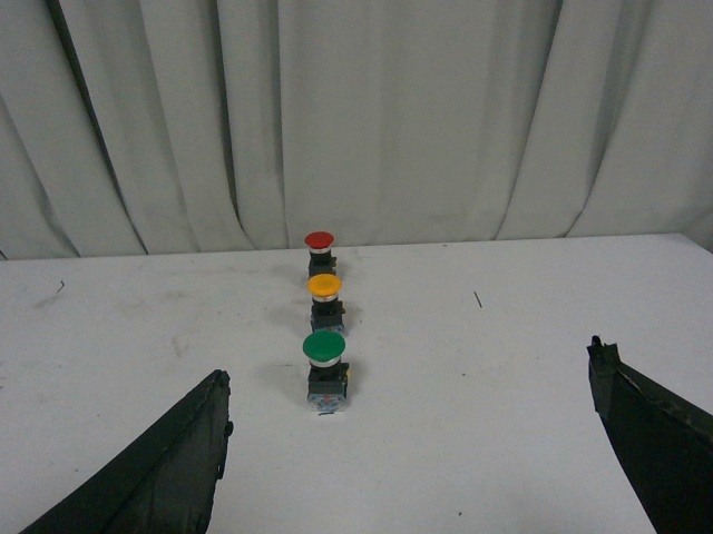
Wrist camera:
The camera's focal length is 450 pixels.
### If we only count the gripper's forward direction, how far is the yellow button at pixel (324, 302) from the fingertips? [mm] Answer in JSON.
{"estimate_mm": 325}

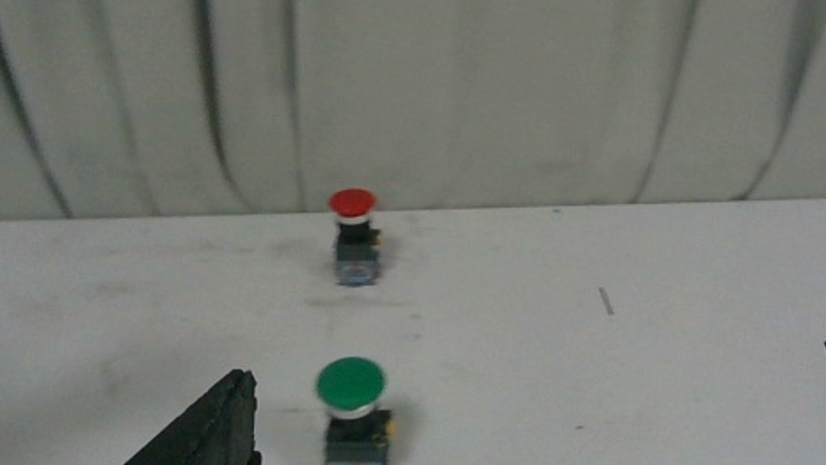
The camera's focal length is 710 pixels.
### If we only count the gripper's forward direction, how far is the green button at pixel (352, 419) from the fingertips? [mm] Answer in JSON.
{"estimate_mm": 200}

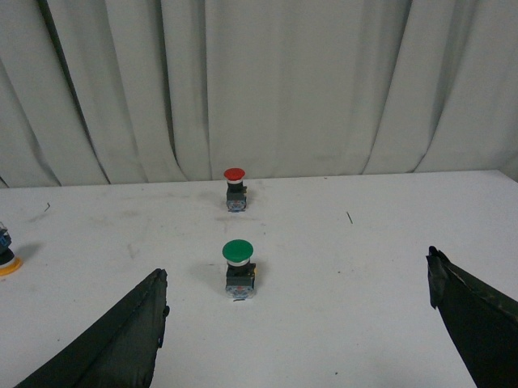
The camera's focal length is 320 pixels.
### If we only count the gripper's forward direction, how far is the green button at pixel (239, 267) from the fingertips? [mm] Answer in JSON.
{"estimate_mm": 223}

